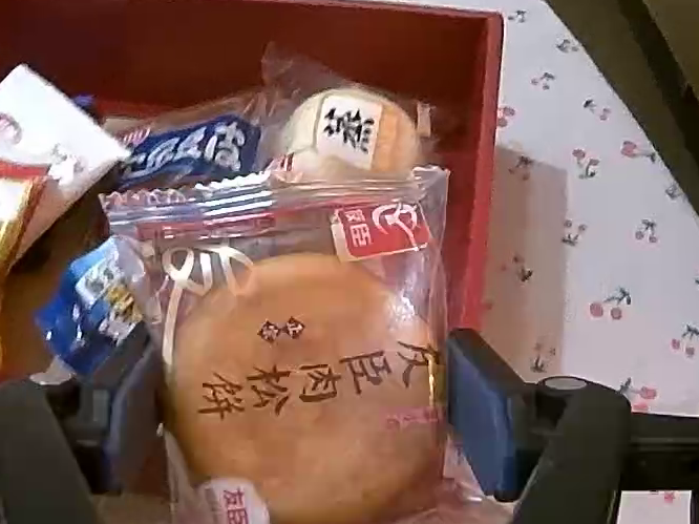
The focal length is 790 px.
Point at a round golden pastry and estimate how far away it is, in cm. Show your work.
Pixel: (303, 382)
Endpoints: (180, 446), (434, 347)
Apparent span = √((434 − 180)² + (446 − 347)²) = 273 px
Physical span ≈ 4.7 cm
Depth = focal length × physical span / apparent span = 790 × 4.7 / 273 = 13.6 cm
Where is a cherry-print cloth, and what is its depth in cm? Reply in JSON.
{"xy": [612, 283], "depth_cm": 29.0}
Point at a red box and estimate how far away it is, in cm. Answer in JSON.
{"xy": [140, 50], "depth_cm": 34.0}
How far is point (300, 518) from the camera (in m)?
0.121
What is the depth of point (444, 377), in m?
0.131
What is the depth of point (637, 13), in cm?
65.3
